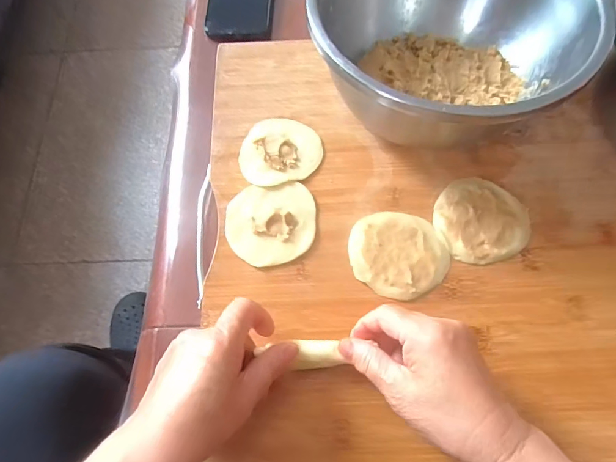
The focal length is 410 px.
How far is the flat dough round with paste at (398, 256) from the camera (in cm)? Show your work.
Opposite edges: (348, 256), (450, 256)
Physical size: about 8.6 cm
Size in the image = 450 - 348 = 102 px
Distance = focal length * physical size / size in the image = 410 * 8.6 / 102 = 34.6 cm
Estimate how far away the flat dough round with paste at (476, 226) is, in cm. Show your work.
Opposite edges: (432, 221), (530, 221)
Physical size: about 8.6 cm
Size in the image = 530 - 432 = 98 px
Distance = focal length * physical size / size in the image = 410 * 8.6 / 98 = 36.0 cm
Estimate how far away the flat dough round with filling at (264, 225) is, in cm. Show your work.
Opposite edges: (224, 224), (316, 224)
Physical size: about 8.1 cm
Size in the image = 316 - 224 = 92 px
Distance = focal length * physical size / size in the image = 410 * 8.1 / 92 = 36.1 cm
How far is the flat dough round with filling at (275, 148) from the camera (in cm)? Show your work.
Opposite edges: (239, 153), (324, 153)
Physical size: about 8.1 cm
Size in the image = 324 - 239 = 85 px
Distance = focal length * physical size / size in the image = 410 * 8.1 / 85 = 39.1 cm
